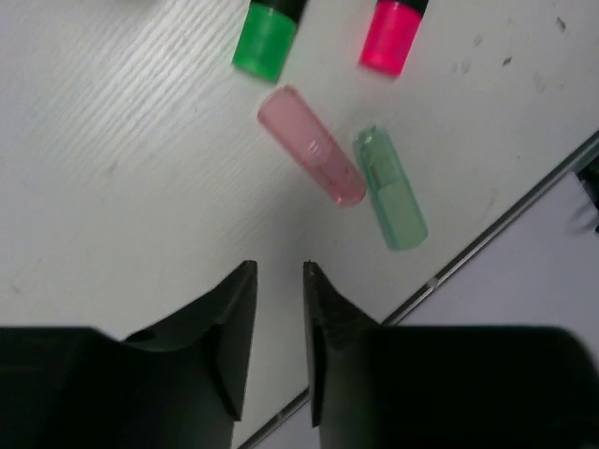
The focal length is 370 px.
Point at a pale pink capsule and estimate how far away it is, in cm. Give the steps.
Pixel: (313, 157)
Opposite edges: (270, 97), (358, 202)
Apparent span = √((358 − 270)² + (202 − 97)²) = 137 px
Physical span ≈ 8.5 cm
Distance = focal length × physical span / apparent span = 370 × 8.5 / 137 = 23.0 cm
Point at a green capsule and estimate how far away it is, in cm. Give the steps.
Pixel: (390, 188)
Opposite edges: (366, 129), (411, 249)
Apparent span = √((411 − 366)² + (249 − 129)²) = 128 px
Physical span ≈ 8.5 cm
Distance = focal length × physical span / apparent span = 370 × 8.5 / 128 = 24.6 cm
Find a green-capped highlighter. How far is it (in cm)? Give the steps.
Pixel: (266, 42)
Opposite edges: (244, 26), (291, 42)
Apparent span = √((291 − 244)² + (42 − 26)²) = 50 px
Physical span ≈ 2.6 cm
Distance = focal length × physical span / apparent span = 370 × 2.6 / 50 = 19.2 cm
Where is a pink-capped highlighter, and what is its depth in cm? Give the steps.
Pixel: (392, 38)
Opposite edges: (371, 24), (412, 39)
Apparent span = √((412 − 371)² + (39 − 24)²) = 44 px
Physical span ≈ 2.5 cm
Distance = focal length × physical span / apparent span = 370 × 2.5 / 44 = 21.0 cm
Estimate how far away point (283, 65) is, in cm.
20.9
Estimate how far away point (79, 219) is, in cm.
22.3
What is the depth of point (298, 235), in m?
0.25
